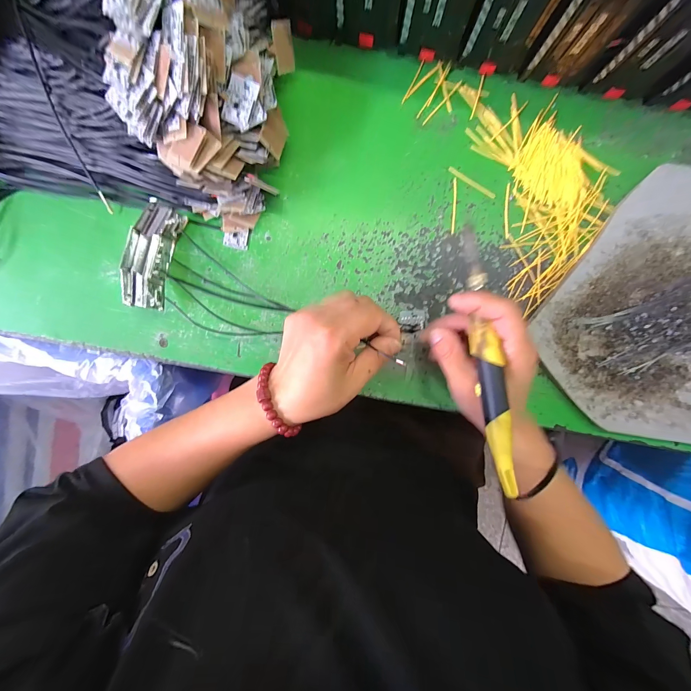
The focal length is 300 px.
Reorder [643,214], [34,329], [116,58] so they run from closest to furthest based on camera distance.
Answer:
[116,58] → [643,214] → [34,329]

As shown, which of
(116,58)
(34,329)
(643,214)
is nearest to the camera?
(116,58)

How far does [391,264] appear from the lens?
0.304 m

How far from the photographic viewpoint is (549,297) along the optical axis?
0.299 m

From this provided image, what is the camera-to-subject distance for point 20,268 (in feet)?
1.020

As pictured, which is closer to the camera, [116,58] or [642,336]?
[116,58]

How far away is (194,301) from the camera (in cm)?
31.0

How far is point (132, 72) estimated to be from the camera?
0.742ft

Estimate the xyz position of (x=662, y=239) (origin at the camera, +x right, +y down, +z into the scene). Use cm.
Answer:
(30.1, -10.0, 28.8)

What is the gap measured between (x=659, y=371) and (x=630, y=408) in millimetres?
43

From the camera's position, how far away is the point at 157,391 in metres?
0.337

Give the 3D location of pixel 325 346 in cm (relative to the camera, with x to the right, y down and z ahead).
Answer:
(-1.4, 0.1, 21.0)

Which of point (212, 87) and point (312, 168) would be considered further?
point (312, 168)

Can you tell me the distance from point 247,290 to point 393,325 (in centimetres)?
16.1

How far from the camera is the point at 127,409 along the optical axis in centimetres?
34.1

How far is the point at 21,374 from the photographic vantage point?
1.285 feet

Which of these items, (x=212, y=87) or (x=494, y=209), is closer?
(x=212, y=87)

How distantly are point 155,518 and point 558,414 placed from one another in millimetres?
380

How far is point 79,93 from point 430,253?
34.5cm

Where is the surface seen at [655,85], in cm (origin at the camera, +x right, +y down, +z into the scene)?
(26.9, -22.6, 26.3)

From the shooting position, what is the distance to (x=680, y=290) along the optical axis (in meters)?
0.287

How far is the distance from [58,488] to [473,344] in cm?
34.1

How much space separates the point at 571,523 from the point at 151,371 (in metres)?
0.435
